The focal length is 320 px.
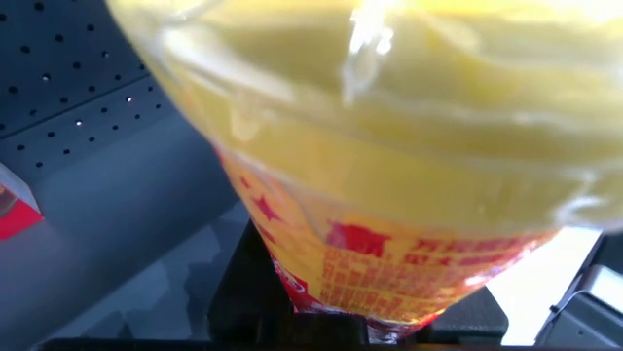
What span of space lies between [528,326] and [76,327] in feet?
1.62

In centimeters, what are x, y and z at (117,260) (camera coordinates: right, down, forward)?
(-15.9, 6.5, 26.1)

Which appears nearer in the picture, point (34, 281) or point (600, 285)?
point (34, 281)

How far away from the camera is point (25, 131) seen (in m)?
0.28

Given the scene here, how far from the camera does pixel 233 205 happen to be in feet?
0.98

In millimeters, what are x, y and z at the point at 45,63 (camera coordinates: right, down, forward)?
(-217, -97, 258)

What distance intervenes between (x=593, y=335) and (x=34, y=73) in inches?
25.49

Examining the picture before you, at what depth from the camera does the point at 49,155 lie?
29.6 cm

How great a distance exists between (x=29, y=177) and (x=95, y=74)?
0.12 metres

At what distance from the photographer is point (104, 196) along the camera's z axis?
0.966 feet

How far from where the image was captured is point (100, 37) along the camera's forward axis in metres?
0.27

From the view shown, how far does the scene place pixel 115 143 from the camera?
332 mm

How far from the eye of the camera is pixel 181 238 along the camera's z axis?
0.28m

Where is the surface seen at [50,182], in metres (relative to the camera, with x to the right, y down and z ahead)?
(-0.246, 0.000, 0.298)

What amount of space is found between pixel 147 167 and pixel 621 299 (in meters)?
0.57

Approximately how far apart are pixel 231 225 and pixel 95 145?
16.9 cm

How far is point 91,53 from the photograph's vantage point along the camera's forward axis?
10.86 inches

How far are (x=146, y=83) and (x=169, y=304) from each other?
221 mm

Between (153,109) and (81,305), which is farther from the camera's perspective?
(153,109)

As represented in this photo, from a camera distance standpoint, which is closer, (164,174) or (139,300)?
(139,300)

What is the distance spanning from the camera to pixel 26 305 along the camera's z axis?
0.773ft
